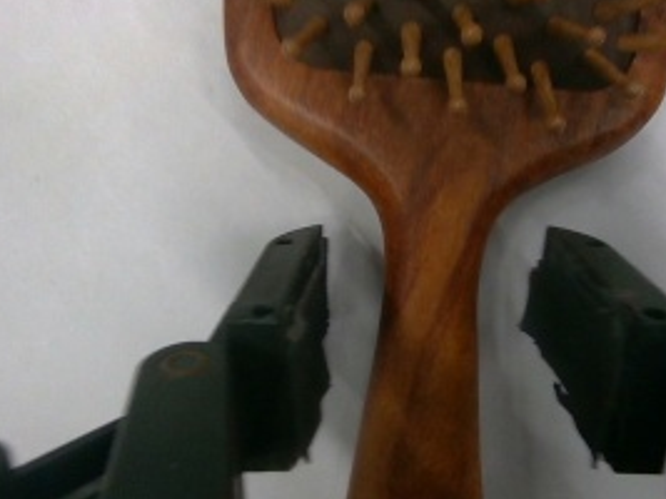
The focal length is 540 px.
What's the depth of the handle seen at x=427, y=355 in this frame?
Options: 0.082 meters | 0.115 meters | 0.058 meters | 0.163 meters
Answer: 0.082 meters
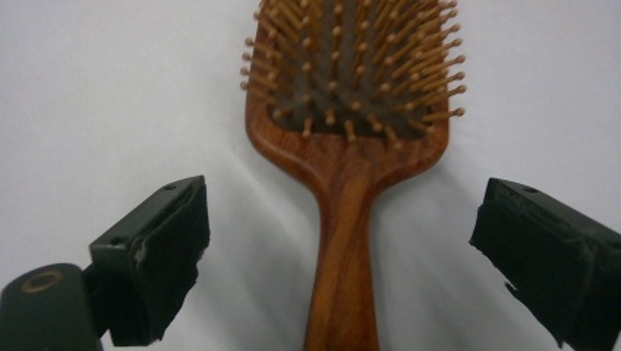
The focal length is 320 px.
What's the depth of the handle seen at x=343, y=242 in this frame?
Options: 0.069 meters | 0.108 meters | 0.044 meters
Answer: 0.108 meters
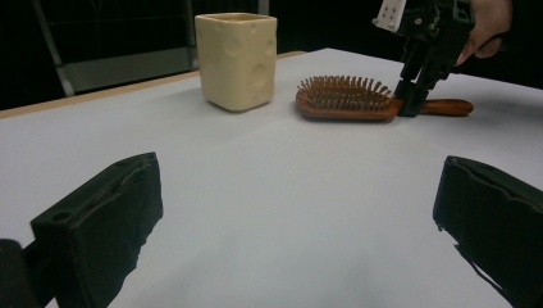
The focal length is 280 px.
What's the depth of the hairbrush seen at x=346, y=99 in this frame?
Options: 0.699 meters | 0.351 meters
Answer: 0.351 meters
